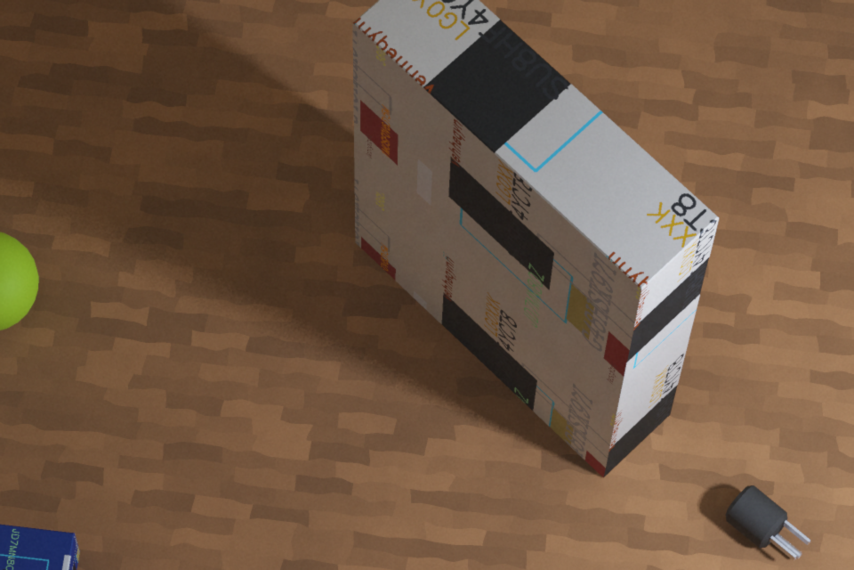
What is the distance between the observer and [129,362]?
193.6 cm

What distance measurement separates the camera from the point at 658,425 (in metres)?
1.925

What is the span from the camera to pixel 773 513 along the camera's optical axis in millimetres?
1877

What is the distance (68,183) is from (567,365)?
0.356 m

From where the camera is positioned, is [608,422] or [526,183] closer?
[526,183]

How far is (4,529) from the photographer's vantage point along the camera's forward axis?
1856mm

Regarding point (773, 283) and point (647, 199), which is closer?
point (647, 199)

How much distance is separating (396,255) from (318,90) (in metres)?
0.143

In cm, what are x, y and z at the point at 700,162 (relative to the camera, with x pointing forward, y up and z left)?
(199.2, 7.5, -16.9)

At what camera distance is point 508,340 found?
1869mm

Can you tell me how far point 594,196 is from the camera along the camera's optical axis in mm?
1660

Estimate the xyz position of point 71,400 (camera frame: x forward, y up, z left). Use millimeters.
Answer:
(1927, -69, 212)

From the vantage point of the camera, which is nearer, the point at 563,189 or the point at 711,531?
the point at 563,189

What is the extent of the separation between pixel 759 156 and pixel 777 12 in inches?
3.95

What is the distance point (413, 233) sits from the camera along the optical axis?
1867 mm

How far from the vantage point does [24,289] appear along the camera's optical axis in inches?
75.11

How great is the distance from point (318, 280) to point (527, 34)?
8.32 inches
